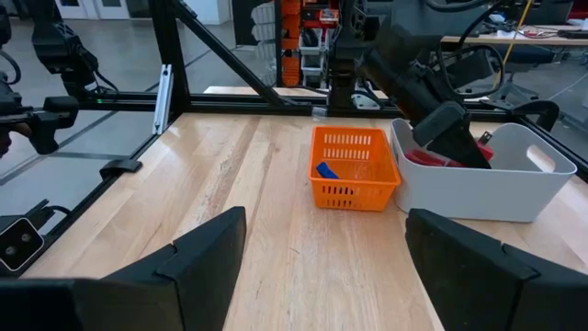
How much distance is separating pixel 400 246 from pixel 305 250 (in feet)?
0.363

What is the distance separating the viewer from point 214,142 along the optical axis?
552mm

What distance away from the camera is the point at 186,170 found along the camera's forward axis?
47.4 centimetres

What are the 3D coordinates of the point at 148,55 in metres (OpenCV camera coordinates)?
(-1.913, -1.439, 3.809)

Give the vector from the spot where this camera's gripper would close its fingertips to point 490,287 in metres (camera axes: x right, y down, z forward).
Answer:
(0.033, 0.008, -0.045)

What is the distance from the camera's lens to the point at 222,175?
0.464m

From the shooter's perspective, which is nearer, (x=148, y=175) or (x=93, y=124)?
(x=148, y=175)

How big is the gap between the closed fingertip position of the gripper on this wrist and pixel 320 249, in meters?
0.243

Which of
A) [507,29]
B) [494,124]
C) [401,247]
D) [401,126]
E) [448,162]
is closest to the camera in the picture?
[401,247]

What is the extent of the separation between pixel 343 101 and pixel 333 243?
1.238 ft

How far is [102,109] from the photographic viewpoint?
0.691m

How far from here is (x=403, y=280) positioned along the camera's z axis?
0.304 m

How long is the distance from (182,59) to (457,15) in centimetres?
51.7

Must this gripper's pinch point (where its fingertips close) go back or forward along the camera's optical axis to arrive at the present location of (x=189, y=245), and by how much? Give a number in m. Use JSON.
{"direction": "back", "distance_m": 0.037}

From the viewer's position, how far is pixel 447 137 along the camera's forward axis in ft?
1.114

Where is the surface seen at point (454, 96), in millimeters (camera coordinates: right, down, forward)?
(189, -83, 348)

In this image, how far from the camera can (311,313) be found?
274mm

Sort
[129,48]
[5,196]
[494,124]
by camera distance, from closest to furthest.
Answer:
[494,124]
[5,196]
[129,48]

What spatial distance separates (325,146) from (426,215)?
40.6cm

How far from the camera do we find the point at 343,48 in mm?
562

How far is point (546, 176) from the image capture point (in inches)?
12.78

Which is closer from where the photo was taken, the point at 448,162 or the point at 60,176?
the point at 448,162

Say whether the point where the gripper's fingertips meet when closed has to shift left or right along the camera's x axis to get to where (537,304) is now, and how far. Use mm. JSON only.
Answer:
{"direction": "right", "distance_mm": 34}

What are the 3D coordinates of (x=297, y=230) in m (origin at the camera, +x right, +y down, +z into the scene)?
(0.002, 0.079, 0.365)

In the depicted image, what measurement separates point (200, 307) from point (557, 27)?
9.864 feet

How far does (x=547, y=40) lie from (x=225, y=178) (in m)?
2.369
